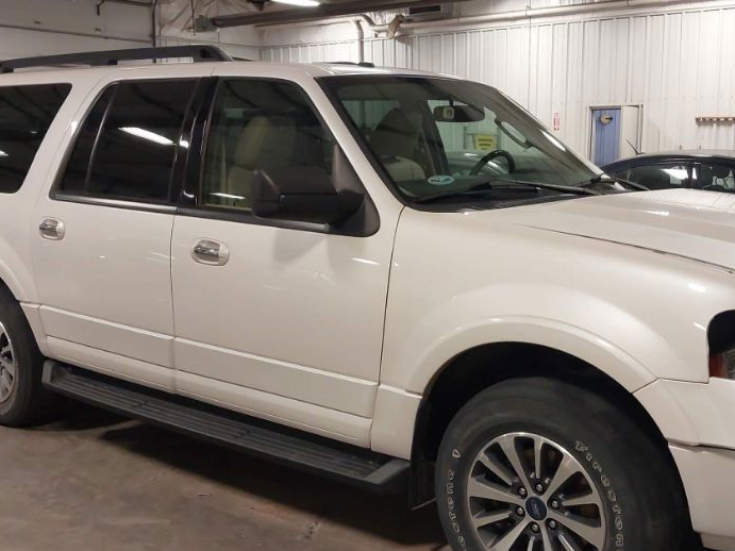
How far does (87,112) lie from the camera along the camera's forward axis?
4.08m

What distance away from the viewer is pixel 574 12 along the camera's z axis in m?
13.5

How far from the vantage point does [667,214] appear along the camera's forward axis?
9.50ft

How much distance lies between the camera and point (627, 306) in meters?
2.33

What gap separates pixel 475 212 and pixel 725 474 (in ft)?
3.78

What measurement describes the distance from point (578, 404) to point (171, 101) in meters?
2.22

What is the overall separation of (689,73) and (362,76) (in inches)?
410

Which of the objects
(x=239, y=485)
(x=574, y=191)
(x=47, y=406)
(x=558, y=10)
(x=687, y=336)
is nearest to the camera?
(x=687, y=336)

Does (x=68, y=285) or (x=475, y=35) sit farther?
(x=475, y=35)

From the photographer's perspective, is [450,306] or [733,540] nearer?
[733,540]

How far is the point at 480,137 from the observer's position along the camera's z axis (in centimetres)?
319

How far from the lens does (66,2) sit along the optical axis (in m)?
16.1

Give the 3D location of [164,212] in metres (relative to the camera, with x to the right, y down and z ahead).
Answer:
(-0.83, -0.26, 3.54)

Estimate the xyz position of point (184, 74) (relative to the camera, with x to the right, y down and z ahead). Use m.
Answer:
(-0.78, -0.86, 3.72)

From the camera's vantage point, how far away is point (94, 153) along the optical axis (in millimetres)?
3972

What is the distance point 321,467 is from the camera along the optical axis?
301 cm

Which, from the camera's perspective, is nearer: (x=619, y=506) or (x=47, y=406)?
(x=619, y=506)

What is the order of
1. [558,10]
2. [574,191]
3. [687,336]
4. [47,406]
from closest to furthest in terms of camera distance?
1. [687,336]
2. [574,191]
3. [47,406]
4. [558,10]

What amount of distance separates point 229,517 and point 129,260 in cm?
117

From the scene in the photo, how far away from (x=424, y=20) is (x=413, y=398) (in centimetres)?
1385

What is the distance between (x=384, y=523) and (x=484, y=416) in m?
1.07

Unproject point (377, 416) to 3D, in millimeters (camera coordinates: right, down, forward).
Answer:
(34, 489, 2912)

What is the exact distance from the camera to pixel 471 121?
3.65m
